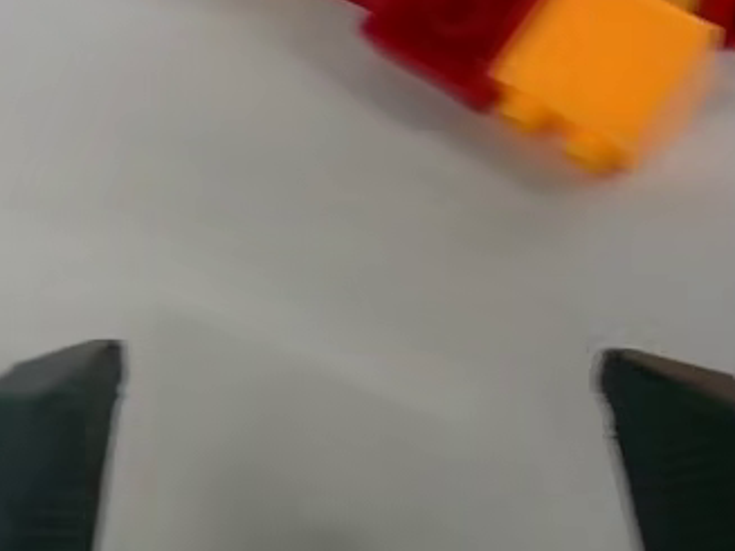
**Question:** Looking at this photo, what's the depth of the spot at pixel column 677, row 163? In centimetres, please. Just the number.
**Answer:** 17.7

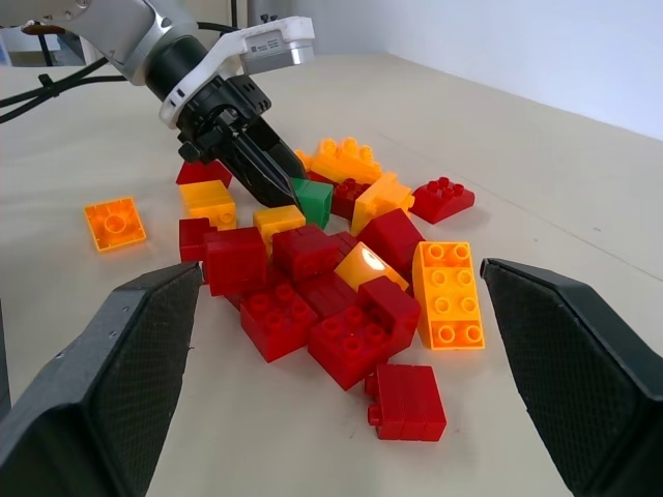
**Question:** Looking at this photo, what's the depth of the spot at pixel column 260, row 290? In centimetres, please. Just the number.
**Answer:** 23.2

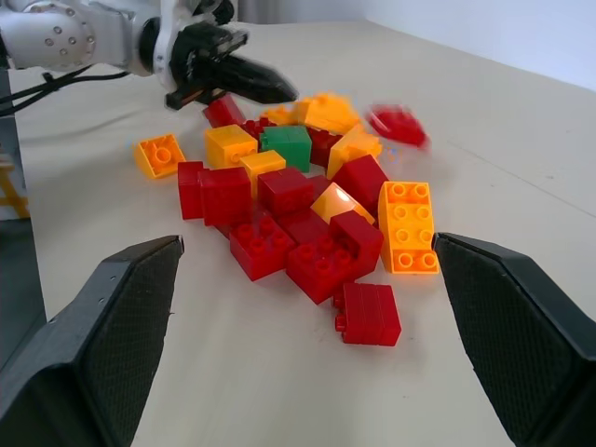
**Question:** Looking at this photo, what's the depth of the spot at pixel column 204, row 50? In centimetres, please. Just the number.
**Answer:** 28.3

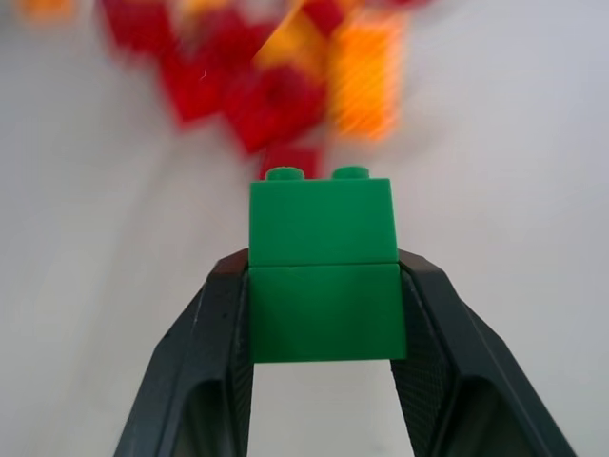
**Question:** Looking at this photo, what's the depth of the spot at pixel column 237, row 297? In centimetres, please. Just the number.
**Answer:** 7.1

